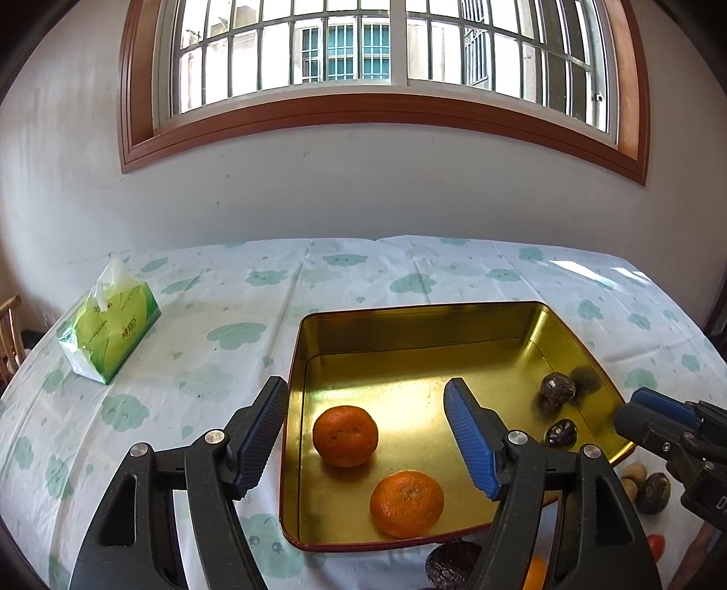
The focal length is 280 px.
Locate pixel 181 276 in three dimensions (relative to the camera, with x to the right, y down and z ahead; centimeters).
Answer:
(-30.8, -5.2, 39.3)

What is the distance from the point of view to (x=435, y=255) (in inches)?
17.12

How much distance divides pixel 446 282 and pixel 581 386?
0.739 feet

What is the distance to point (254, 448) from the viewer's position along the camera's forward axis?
7.3 centimetres

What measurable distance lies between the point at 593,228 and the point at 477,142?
1.394ft

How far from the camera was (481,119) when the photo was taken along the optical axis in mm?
452

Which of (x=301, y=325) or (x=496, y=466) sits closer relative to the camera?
(x=496, y=466)

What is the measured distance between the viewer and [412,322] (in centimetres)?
24.1

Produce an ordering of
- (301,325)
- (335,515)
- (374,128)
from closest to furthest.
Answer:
(335,515), (301,325), (374,128)

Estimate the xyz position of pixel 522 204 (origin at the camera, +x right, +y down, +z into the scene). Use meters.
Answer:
(0.374, -0.244, 0.556)

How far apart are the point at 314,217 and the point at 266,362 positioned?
435 mm

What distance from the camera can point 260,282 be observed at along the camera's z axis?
0.367 m

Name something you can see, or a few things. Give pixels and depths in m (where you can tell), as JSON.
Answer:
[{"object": "wrinkled dark fruit", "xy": [557, 387], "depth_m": 0.182}, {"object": "green tissue pack", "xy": [108, 336]}, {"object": "gold metal tray", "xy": [409, 344], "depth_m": 0.254}, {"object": "shiny dark fruit", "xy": [561, 433], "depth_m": 0.152}]

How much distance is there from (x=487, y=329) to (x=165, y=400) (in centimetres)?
31.3

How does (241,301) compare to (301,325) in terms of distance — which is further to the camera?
(241,301)

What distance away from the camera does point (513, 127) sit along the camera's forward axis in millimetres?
451

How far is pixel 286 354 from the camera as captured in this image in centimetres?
25.6

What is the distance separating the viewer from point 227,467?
6.2 cm
